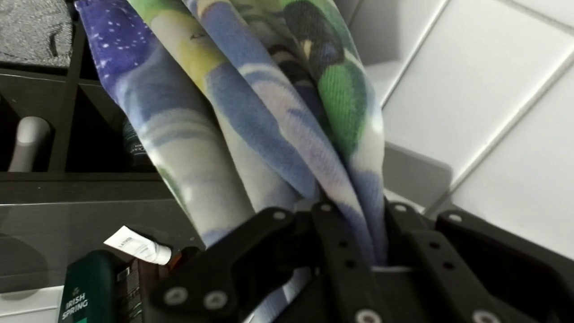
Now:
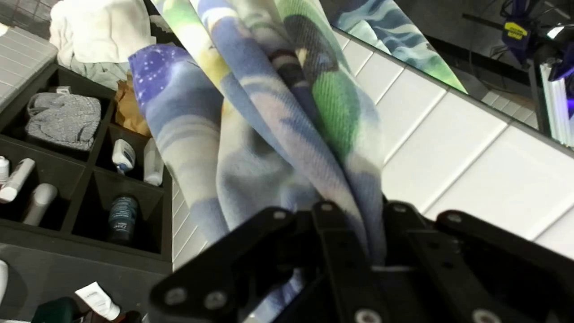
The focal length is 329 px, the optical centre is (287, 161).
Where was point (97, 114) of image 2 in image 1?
[63, 12]
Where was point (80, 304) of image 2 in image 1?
[119, 254]
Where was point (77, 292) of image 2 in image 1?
[107, 243]
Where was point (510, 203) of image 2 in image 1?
out of view
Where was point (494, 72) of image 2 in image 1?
out of view
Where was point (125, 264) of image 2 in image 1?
[154, 195]
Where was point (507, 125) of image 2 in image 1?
out of view
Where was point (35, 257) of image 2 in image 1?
[23, 213]
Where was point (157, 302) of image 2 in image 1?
on the gripper
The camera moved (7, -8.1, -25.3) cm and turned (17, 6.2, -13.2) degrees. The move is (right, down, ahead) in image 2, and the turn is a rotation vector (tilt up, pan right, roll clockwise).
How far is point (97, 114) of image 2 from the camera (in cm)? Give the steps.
In image 1: (63, 12)
Lens distortion: small
Corrected for the turn = (63, 12) rotated by (-17, -6.2, 13.2) degrees = (64, 63)
Shift in y = 63 - 114 = -51 px
Pixels from centre = 63 - 161 = -98 px
Depth = (focal length · move down - pixels from centre · move ahead) / shift = (329 · (-8.1) - (-98) · (-25.3)) / (-51) = (-2664.9 - 2479.4) / (-51) = -5144.3 / (-51) = 100.9 cm
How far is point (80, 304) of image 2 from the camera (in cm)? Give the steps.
In image 1: (119, 254)
Lens distortion: small
Corrected for the turn = (119, 254) rotated by (-17, -6.2, 13.2) degrees = (12, 327)
Shift in x = 12 - 80 = -68 px
Pixels from centre = 12 - 287 = -275 px
Depth = (focal length · move right - pixels from centre · move ahead) / shift = (329 · 7 - (-275) · (-25.3)) / (-68) = (2303 - 6957.5) / (-68) = -4654.5 / (-68) = 68.4 cm
